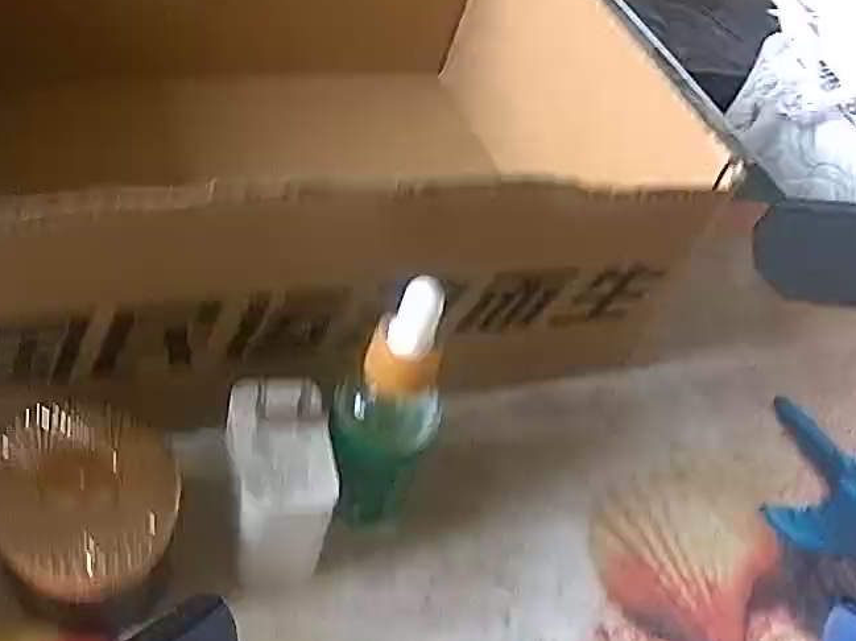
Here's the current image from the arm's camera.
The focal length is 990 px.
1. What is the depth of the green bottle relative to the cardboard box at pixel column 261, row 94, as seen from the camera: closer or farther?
closer
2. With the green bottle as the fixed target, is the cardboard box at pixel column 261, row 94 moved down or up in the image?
down
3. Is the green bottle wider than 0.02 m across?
yes
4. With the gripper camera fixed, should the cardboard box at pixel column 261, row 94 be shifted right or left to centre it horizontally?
right
